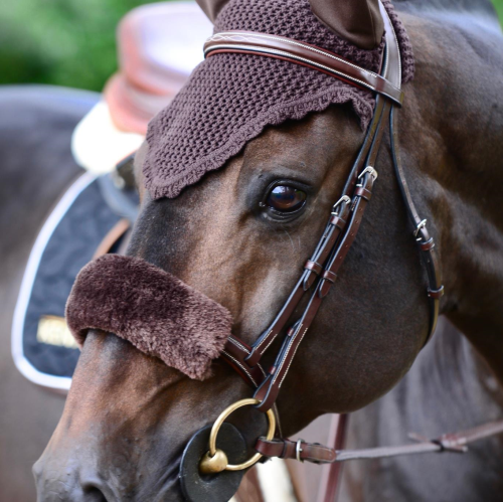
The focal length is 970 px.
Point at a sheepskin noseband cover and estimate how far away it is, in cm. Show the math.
Location: (149, 313)
Opposite edges: (76, 281), (223, 345)
Apparent span = √((223 - 76)² + (345 - 281)²) = 160 px
Physical span ≈ 17.0 cm
Depth = focal length · physical span / apparent span = 970 · 17.0 / 160 = 103.1 cm
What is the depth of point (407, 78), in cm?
114.2
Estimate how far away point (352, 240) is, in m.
1.099
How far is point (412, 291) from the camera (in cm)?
116.0
